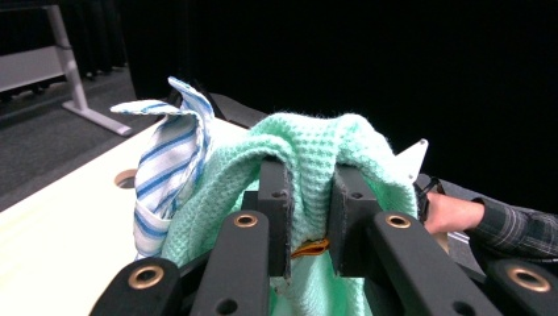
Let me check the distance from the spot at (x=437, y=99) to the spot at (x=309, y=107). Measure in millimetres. 546
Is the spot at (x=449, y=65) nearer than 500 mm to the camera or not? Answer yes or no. no
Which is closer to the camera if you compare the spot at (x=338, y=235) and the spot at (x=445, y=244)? spot at (x=338, y=235)
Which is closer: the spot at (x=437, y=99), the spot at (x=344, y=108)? spot at (x=437, y=99)
